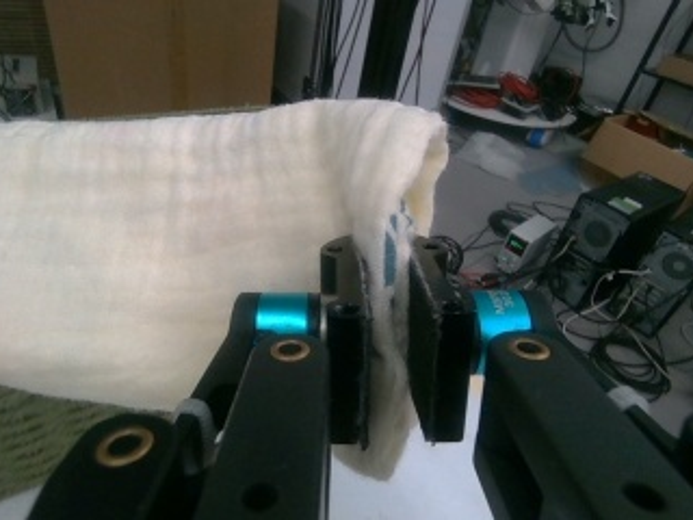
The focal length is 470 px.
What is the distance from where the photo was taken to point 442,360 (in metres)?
0.07

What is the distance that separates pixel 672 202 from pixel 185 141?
1.76 m

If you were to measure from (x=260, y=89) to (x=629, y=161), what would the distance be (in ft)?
5.73

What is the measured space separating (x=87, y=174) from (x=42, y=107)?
7.034ft

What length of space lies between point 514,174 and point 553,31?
1.28 meters

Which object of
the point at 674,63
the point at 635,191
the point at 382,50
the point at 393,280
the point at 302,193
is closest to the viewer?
the point at 393,280

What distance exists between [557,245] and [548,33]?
208.7 centimetres

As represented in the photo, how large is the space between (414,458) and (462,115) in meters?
2.76

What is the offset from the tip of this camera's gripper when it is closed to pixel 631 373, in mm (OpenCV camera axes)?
(818, 323, 1269)

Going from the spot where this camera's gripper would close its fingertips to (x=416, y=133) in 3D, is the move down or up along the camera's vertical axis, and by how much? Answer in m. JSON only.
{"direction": "up", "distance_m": 0.031}

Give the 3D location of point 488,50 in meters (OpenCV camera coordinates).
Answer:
(0.848, -1.253, 2.836)

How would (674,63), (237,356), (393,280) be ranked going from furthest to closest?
(674,63) > (393,280) > (237,356)

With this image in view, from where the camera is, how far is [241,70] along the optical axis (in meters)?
1.84

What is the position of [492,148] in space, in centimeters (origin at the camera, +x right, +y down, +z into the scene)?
(76.9, -58.8, 250.4)

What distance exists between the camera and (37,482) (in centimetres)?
27.7

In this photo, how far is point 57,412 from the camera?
0.26 meters

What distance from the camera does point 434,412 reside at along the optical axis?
6.9 cm

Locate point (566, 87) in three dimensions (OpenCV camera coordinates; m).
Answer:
(1.336, -1.049, 2.895)

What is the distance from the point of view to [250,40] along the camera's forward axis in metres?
1.78

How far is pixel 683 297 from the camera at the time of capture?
141.7 cm

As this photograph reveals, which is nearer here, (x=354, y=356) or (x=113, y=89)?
(x=354, y=356)

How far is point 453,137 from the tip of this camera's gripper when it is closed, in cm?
265.4

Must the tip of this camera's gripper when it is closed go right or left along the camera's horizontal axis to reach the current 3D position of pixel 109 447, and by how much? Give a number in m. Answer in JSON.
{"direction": "left", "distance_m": 0.029}

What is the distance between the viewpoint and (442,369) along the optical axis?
0.215 feet

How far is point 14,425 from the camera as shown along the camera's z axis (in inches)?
9.79

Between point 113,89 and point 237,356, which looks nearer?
point 237,356
